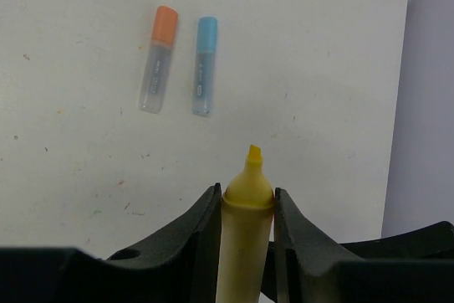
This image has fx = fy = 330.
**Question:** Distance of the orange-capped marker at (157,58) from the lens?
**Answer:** 0.362 m

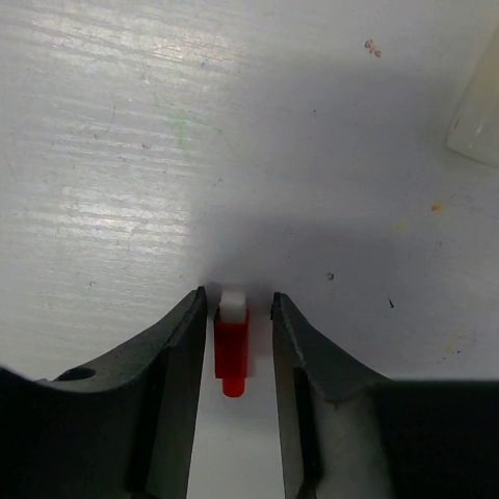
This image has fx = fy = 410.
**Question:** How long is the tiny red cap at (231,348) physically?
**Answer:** 0.042 m

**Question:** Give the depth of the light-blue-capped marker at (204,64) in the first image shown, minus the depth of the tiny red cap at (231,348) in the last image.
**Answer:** 0.247 m

